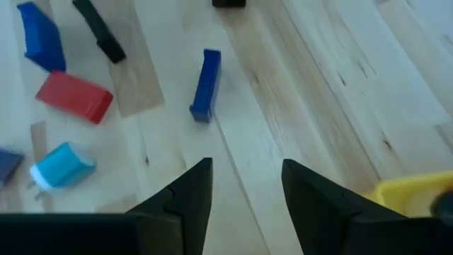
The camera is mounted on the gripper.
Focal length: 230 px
> Where do I need to move, side to side and up and down, to be pointing at the red block, in mm? No need to be exact.
left: 160 mm, then up: 9 mm
> How far must you still advance to be level with the red block, in mm? No need to be exact.
121 mm
